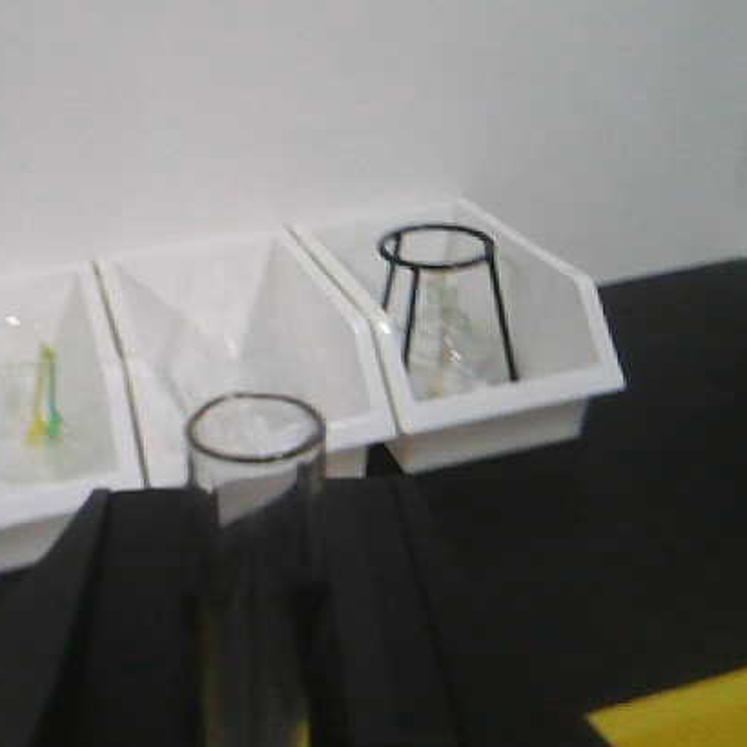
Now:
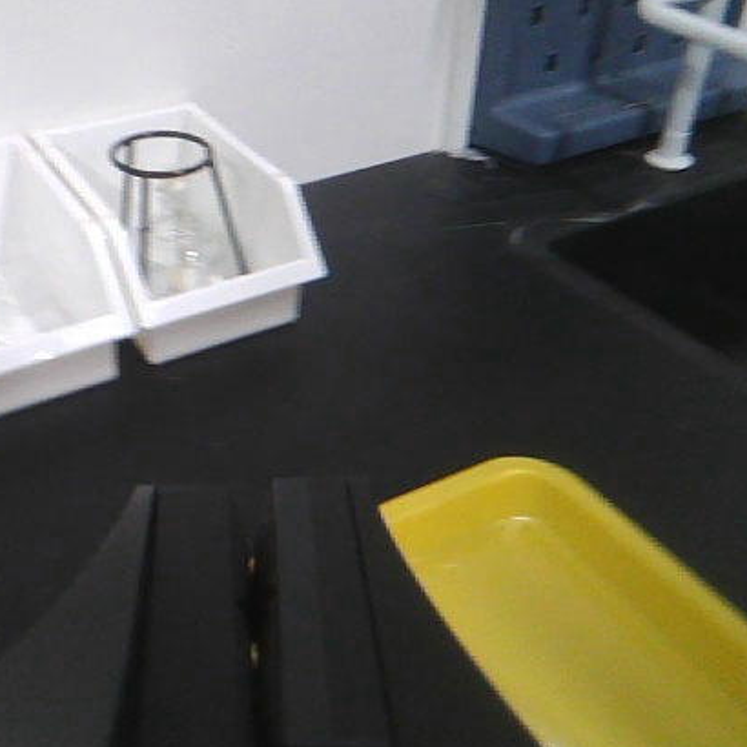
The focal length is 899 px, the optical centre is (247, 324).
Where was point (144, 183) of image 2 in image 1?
[414, 276]
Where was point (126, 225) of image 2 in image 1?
[391, 320]
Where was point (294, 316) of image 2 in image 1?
[577, 432]
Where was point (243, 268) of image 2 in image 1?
[513, 375]
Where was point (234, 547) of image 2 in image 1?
on the gripper
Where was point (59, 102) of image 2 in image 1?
[321, 193]
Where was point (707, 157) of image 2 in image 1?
out of view
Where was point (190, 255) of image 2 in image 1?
[455, 357]
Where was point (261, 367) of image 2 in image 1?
[540, 492]
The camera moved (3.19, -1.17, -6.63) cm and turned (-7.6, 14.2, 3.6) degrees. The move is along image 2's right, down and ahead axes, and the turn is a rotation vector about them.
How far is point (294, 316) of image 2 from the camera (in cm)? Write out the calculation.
In image 1: (577, 432)
Lens distortion: small
Corrected for the turn = (577, 432) rotated by (7.6, -14.2, -3.6) degrees = (342, 296)
Disparity in x = 342 - 294 = 48 px
Pixels from centre = 342 - 247 = 95 px
Depth = (focal length * move right - pixels from centre * move ahead) / disparity = (899 * 3.19 - 95 * (-6.63)) / 48 = (2867.81 - (-629.85)) / 48 = 3497.66 / 48 = 72.9 cm
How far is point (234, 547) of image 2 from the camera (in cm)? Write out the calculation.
In image 1: it moves with the camera, so can't triangulate
Depth ≈ 10.2 cm
